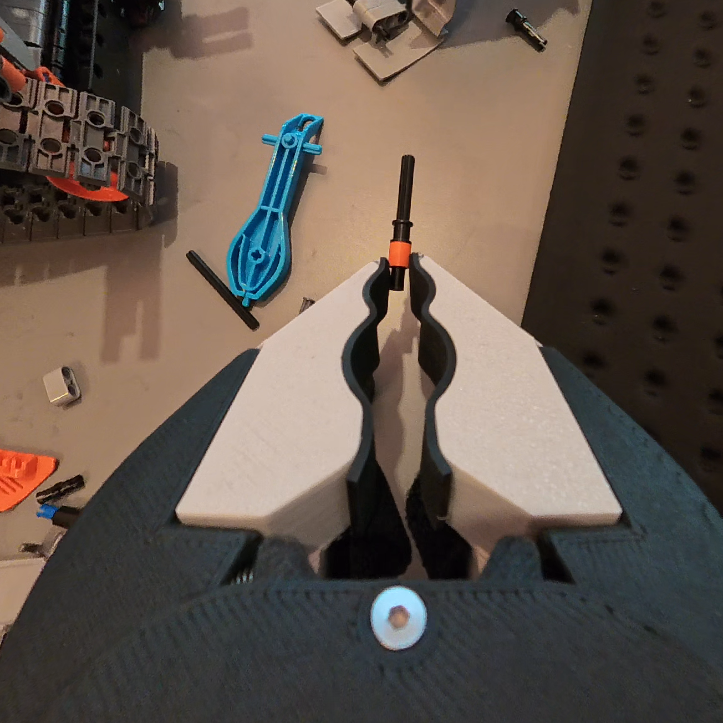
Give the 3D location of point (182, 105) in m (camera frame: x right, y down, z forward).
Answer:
(-0.090, -0.130, 0.219)

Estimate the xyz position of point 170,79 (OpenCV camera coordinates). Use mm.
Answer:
(-97, -145, 222)

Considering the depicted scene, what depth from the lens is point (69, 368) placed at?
207mm

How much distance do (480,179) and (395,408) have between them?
0.370 ft

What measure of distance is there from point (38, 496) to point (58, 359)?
0.183 ft

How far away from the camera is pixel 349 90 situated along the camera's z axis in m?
0.211

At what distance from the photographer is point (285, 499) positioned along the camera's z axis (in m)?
0.070

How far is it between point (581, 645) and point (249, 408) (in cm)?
6.0

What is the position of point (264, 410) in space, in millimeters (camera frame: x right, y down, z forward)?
(-17, 8, 84)

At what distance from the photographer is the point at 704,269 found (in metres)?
0.162

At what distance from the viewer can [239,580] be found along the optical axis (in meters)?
0.064

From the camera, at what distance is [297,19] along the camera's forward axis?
0.219 m

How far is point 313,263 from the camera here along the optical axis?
202mm

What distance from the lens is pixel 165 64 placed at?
0.732 ft

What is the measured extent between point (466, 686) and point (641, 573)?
0.090 feet

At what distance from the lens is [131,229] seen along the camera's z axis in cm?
21.1
